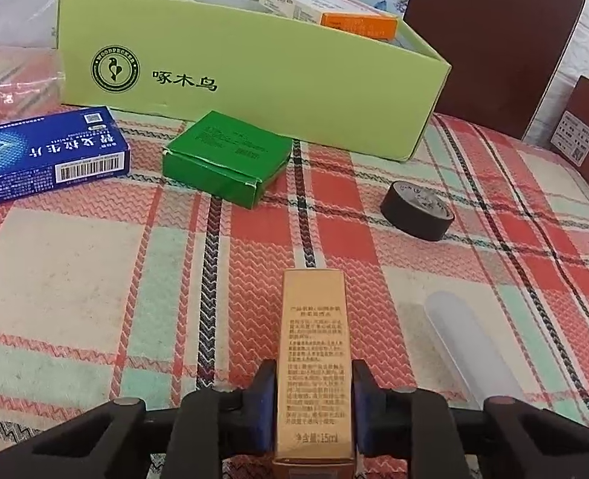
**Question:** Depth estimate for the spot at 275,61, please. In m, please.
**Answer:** 0.283 m

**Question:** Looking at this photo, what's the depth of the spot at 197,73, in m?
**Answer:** 0.287 m

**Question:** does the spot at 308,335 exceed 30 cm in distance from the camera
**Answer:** no

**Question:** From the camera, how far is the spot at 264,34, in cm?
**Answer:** 27.0 cm

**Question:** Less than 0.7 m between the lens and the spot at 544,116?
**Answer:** yes

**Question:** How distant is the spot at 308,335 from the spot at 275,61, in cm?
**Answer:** 21.1 cm

